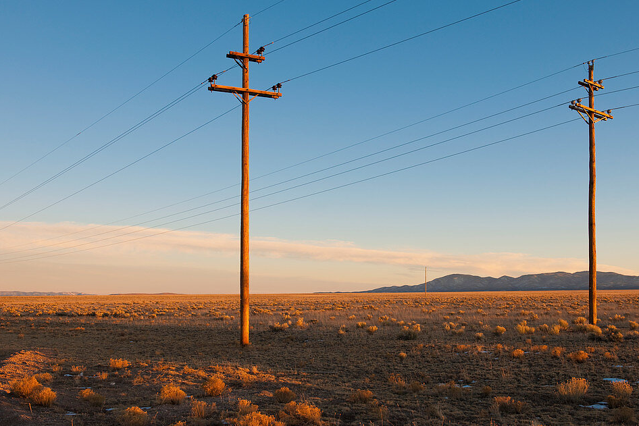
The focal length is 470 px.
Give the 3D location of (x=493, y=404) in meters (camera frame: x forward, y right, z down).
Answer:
(11.46, 4.23, 4.67)

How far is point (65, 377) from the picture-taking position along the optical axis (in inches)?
619

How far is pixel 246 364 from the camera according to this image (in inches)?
717

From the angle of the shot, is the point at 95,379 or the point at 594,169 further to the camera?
the point at 594,169

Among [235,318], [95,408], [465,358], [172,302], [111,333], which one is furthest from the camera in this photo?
[172,302]

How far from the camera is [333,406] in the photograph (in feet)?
38.1

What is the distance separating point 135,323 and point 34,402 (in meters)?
26.0

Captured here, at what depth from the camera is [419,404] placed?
39.3 ft

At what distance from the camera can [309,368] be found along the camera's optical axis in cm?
1758

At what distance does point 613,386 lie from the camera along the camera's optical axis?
41.0 ft

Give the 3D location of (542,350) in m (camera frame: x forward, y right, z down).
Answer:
(18.07, 8.56, 5.28)

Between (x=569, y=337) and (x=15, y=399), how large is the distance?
2099 cm

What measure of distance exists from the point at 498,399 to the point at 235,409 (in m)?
6.38

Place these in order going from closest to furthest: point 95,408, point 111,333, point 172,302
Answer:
point 95,408 → point 111,333 → point 172,302

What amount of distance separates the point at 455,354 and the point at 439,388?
565cm

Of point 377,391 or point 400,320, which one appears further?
point 400,320

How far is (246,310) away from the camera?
22616 millimetres

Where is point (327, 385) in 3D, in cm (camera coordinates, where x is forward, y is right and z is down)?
(1461, 27, 532)

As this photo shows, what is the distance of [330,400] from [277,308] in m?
41.3

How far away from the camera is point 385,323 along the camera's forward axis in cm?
3007

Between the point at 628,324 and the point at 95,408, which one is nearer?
the point at 95,408

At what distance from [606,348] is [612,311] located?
22.1 meters

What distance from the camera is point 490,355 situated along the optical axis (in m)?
18.1
